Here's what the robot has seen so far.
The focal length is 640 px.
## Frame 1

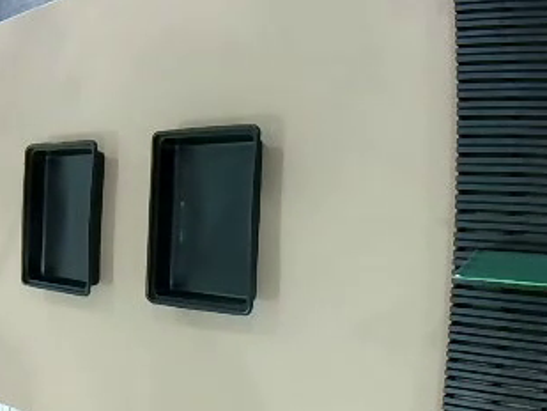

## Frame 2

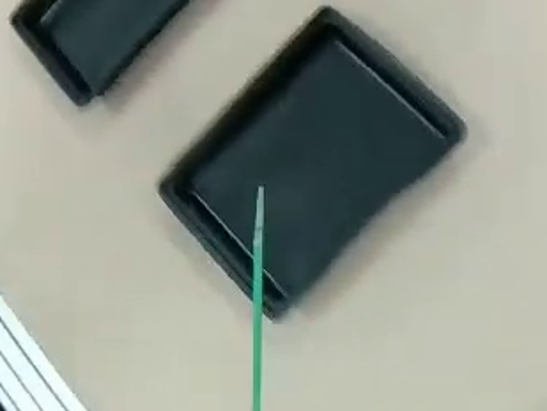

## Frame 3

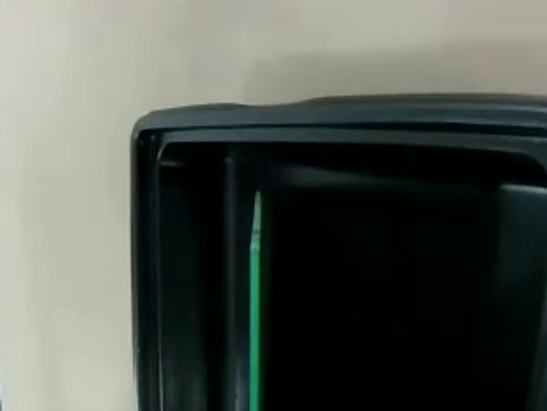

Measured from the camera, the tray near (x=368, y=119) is 12.4 centimetres away.
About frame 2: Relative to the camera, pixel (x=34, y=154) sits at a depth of 55.7 centimetres.
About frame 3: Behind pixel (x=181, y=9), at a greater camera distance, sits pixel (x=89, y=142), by 7.5 centimetres.
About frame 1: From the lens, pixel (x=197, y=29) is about 70.5 centimetres away.
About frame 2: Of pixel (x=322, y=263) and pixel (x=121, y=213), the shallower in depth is pixel (x=322, y=263).
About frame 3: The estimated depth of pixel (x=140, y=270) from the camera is 19.2 centimetres.
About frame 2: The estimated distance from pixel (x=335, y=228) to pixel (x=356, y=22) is 16.0 centimetres.
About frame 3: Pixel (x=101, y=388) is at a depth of 31.5 centimetres.
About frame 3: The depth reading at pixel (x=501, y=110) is 10.1 centimetres.
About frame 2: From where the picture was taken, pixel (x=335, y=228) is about 45.8 centimetres away.
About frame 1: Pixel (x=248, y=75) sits 66.5 centimetres from the camera.
